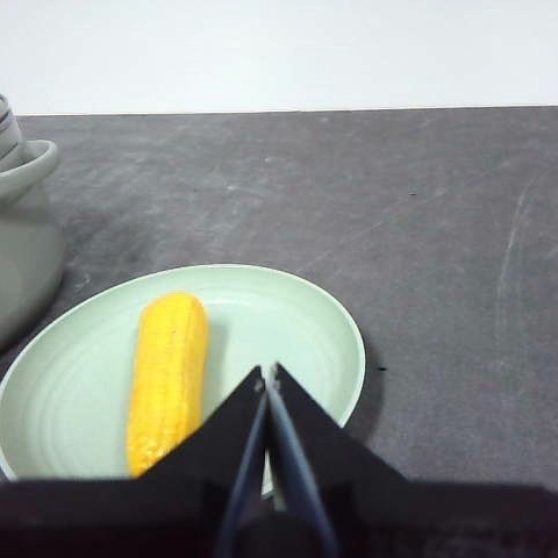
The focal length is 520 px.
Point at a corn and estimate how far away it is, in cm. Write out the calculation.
Position in the image: (172, 328)
Opposite edges: (134, 380), (201, 388)
Size in pixels = √((201 − 134)² + (388 − 380)²) = 67 px
True size ≈ 3.5 cm
Distance = focal length × true size ÷ size in pixels = 520 × 3.5 ÷ 67 = 27.2 cm
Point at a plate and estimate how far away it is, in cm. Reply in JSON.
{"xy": [58, 413], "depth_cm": 29.7}
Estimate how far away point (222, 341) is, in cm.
33.8
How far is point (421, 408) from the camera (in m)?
0.283
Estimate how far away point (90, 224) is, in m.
0.519
